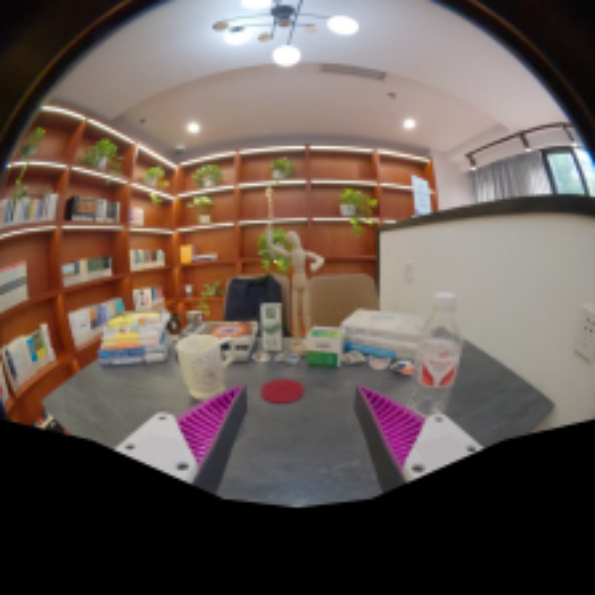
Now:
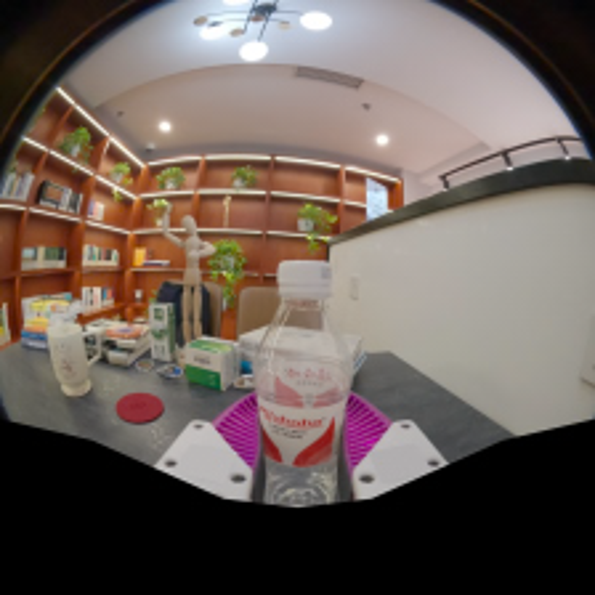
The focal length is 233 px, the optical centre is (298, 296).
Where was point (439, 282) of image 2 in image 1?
[482, 272]
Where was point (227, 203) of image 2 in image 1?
[269, 194]
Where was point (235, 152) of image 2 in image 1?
[269, 145]
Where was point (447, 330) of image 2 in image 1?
[489, 309]
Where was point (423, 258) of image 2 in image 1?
[469, 253]
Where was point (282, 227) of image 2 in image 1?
[326, 213]
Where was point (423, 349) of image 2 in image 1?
[472, 323]
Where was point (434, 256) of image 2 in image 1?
[478, 252]
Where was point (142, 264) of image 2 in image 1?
[190, 260]
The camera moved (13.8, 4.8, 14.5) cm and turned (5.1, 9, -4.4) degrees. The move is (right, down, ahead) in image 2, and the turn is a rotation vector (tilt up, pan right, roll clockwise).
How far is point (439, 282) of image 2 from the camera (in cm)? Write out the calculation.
In image 1: (482, 272)
Lens distortion: too large to triangulate
Depth ~ 44.5 cm
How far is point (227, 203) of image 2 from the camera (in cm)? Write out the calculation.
In image 1: (269, 194)
Lens distortion: too large to triangulate
Depth ~ 220.3 cm
